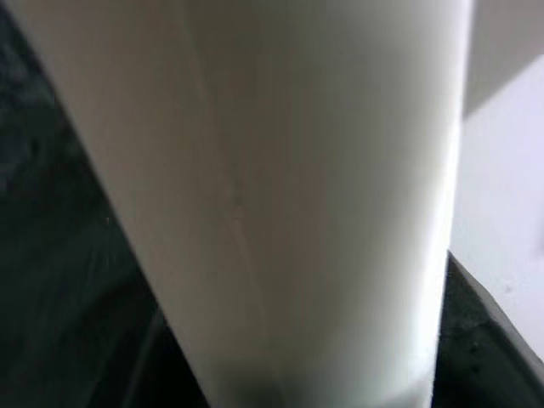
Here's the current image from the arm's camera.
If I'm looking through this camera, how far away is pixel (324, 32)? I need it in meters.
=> About 0.045 meters from the camera.
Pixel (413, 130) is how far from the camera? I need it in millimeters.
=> About 64 millimeters from the camera.
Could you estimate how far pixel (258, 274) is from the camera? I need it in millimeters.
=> Depth: 53 millimeters.
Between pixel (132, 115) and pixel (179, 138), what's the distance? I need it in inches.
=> The distance is about 0.4 inches.
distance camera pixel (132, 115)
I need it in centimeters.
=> Roughly 5.2 centimeters.
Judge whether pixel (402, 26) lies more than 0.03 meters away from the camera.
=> yes
